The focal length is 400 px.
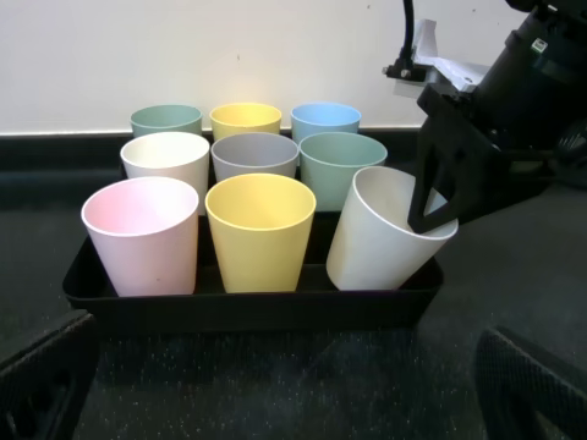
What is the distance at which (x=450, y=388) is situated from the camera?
259mm

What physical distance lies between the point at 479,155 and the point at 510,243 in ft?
0.785

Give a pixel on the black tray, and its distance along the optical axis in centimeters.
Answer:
[248,311], 27.8 centimeters

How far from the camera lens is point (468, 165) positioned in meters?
0.220

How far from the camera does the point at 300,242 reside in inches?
10.74

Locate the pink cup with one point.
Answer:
(141, 235)

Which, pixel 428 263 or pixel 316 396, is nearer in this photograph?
pixel 316 396

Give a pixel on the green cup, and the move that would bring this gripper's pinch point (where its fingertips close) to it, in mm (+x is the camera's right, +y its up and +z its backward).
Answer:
(344, 155), offset (57, 100, -306)

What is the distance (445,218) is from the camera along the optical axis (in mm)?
254

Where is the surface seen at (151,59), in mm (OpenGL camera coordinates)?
(-163, 183, -440)

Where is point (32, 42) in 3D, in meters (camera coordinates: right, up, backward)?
(-0.290, 0.198, -0.418)

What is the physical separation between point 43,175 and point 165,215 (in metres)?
0.287

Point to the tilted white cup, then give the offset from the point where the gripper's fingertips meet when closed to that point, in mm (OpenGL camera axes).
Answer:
[384, 238], offset (65, 24, -166)

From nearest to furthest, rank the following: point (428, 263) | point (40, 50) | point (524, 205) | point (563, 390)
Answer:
point (563, 390)
point (428, 263)
point (40, 50)
point (524, 205)

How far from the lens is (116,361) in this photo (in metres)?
0.260

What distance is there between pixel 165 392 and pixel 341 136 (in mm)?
276

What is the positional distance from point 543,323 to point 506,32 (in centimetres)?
36.0

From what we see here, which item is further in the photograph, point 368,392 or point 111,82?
point 111,82

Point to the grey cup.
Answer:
[254,155]

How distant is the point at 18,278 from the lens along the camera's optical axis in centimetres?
32.3

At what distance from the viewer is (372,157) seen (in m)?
0.384

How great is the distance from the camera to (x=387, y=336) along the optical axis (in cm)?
29.4
